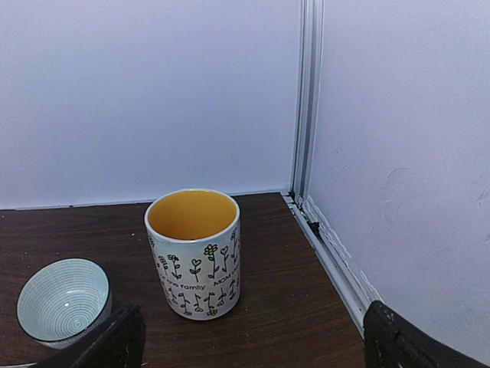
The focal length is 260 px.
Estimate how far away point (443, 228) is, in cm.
20.2
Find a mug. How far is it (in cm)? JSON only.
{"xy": [193, 257], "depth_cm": 20.2}
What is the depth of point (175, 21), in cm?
36.8
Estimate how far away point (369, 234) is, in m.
0.330
